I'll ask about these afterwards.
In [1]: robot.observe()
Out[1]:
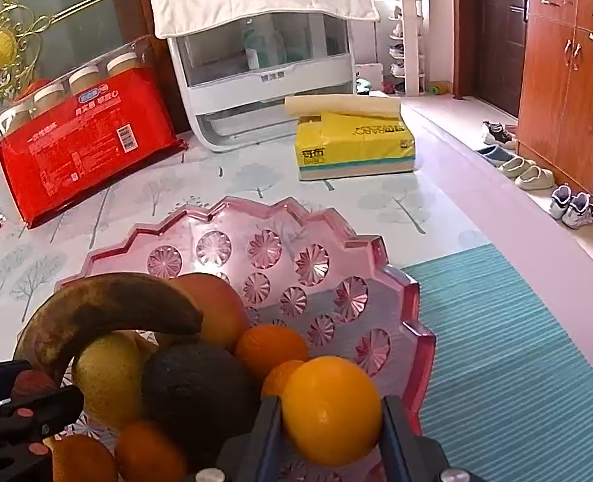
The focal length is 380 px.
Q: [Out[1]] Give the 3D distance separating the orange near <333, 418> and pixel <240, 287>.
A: About 7.9 inches.
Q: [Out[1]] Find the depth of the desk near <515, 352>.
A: About 8.8 inches.
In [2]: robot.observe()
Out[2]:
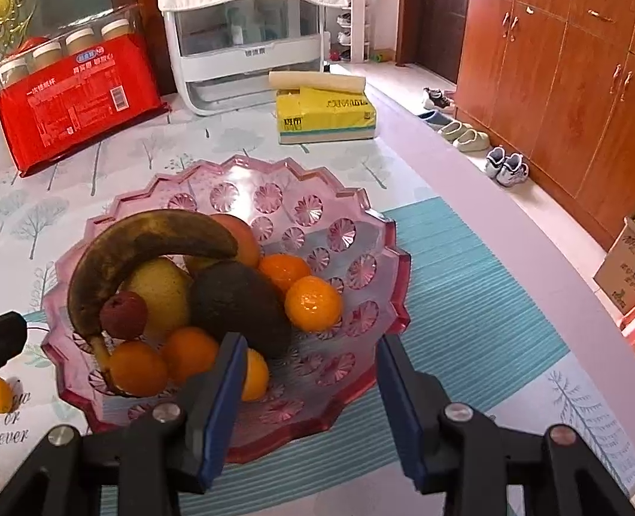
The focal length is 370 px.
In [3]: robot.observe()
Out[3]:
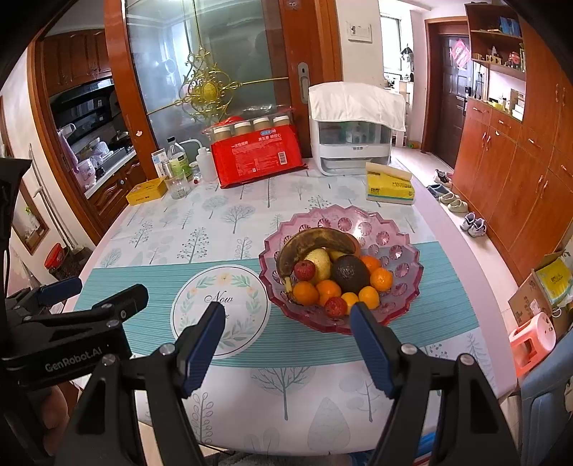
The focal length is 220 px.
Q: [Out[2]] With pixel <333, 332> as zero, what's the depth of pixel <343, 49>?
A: About 107.7 inches.
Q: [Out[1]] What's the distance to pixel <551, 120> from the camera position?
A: About 62.4 inches.
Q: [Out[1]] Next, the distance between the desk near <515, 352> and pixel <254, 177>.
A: About 14.2 inches.
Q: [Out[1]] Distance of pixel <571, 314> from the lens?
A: About 9.3 inches.
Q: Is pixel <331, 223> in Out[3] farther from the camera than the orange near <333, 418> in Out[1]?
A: Yep.
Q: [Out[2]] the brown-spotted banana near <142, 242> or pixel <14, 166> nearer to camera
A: The brown-spotted banana near <142, 242>.
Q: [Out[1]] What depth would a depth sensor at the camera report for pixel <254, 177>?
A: About 18.7 inches.
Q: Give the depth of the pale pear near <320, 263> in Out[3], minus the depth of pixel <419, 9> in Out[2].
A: -89.6 inches.
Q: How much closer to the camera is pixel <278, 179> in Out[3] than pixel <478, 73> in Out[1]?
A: 81.9 inches.
